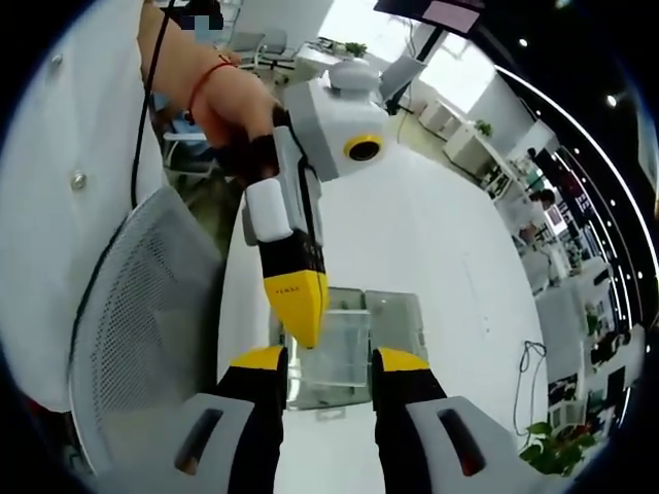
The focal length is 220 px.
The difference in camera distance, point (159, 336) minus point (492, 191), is -2.878 m.
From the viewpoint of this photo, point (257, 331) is 0.270 m away.
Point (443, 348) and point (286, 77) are 3.818 m apart.
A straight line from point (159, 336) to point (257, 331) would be 0.135 m long.
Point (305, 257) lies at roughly 0.115 m from the camera.
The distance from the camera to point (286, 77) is 2.592 m.
